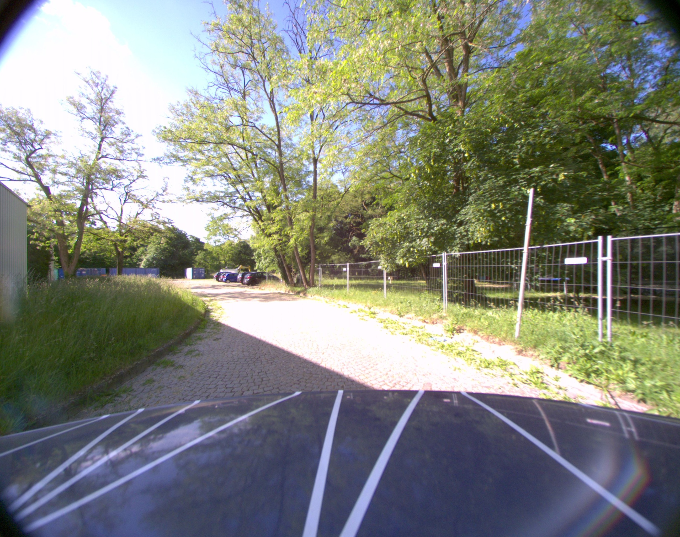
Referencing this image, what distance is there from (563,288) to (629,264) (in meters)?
1.84

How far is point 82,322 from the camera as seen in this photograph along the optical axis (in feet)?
13.1

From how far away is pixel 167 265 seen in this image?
61262mm

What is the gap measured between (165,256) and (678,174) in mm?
77843

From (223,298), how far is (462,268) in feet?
48.0

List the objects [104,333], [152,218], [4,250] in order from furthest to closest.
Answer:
1. [152,218]
2. [4,250]
3. [104,333]

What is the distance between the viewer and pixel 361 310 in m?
10.2

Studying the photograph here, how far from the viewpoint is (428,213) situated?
843 centimetres

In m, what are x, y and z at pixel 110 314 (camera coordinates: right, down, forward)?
(-4.64, 0.88, 4.80)

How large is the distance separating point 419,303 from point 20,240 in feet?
52.4

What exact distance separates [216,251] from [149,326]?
68.5 m

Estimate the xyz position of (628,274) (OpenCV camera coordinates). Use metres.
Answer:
(7.83, 0.10, 6.51)

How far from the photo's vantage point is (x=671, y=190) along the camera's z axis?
11706 millimetres

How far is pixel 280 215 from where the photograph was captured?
14.5m

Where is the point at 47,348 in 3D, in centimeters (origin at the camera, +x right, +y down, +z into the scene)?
(-441, 116, 358)

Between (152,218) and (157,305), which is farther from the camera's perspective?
(152,218)

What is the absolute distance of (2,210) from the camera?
824cm

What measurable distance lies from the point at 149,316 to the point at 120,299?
0.73 meters

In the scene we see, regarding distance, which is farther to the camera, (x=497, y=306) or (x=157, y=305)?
(x=497, y=306)

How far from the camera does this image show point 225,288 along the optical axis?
2606 centimetres

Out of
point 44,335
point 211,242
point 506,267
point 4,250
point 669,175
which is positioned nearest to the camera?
point 44,335

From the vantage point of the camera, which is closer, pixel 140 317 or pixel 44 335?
pixel 44 335

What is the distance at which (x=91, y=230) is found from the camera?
18.8 meters
